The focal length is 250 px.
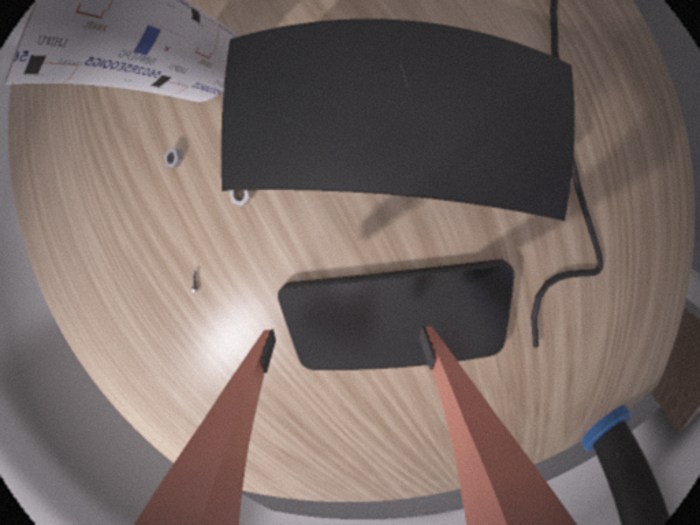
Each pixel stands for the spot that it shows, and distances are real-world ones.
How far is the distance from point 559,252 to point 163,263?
300 mm

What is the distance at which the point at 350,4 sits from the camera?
0.09 m

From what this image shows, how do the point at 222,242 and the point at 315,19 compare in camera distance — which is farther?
the point at 222,242

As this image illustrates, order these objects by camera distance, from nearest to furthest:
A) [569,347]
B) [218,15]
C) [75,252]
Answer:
[218,15], [569,347], [75,252]

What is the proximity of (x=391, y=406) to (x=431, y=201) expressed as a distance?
169 mm

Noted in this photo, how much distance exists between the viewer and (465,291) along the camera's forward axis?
138mm

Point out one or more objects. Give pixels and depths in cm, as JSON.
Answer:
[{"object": "box", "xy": [398, 114], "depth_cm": 7.4}, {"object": "nut", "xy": [238, 198], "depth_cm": 14.3}, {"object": "phone", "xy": [395, 315], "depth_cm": 15.0}]

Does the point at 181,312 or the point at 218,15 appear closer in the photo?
the point at 218,15

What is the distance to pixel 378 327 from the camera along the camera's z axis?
155 millimetres

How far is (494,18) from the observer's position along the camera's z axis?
0.08m

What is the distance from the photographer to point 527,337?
0.498 ft

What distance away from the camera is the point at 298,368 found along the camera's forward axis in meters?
0.19

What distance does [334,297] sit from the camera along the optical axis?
151 millimetres

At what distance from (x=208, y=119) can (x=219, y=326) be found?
0.517 ft

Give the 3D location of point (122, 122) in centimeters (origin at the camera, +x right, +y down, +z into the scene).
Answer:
(-20.0, -12.3, 13.5)

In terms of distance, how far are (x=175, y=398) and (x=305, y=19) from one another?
0.43 metres

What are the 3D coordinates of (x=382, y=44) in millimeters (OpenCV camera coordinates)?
(11, -76, 65)

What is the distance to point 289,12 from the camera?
0.10 metres
